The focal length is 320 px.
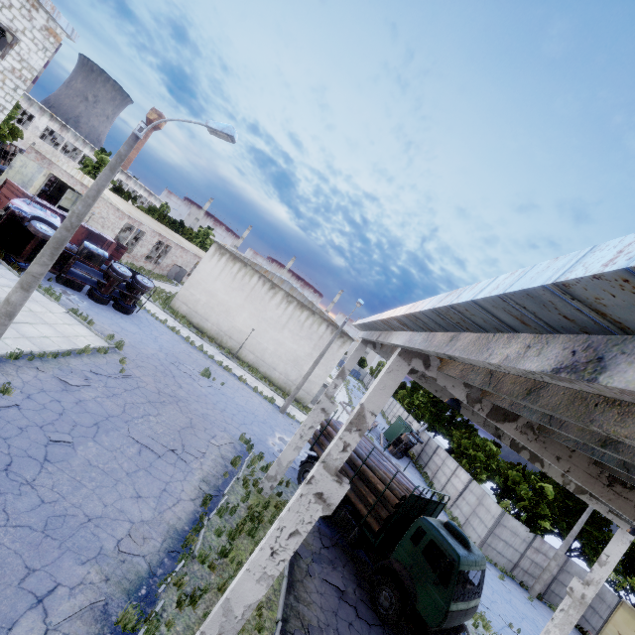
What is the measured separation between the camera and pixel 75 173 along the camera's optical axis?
3234 cm

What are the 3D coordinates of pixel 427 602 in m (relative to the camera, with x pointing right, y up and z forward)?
(3.57, -9.28, 10.33)

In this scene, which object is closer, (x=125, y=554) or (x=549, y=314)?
(x=549, y=314)

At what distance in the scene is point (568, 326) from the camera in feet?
6.13

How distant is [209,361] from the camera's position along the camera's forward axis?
24.4 meters

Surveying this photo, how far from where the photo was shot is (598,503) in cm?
1291

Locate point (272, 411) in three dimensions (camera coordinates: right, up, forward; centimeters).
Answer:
(-333, -691, 2339)

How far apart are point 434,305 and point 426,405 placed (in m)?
61.6

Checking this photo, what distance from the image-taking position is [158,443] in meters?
12.0

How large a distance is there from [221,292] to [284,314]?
638cm

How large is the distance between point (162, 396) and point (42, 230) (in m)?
11.4

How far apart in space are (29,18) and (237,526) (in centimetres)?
2027

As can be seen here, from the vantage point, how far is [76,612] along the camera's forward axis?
6.05 meters

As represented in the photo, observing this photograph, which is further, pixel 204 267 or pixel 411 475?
pixel 411 475

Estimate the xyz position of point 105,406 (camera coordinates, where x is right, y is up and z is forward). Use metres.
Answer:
(-8.00, -3.35, 11.98)

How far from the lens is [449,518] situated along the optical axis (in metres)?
27.6

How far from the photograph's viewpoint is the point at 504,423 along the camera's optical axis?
20.8 ft

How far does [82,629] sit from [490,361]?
8618 millimetres

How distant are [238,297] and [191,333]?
5.42m

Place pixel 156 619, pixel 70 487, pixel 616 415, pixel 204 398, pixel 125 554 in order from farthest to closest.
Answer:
pixel 204 398 > pixel 70 487 > pixel 125 554 > pixel 156 619 > pixel 616 415

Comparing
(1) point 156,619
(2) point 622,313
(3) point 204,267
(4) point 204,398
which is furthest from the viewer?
(3) point 204,267

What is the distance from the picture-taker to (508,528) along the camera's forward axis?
2459 cm

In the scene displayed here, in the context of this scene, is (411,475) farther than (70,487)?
Yes
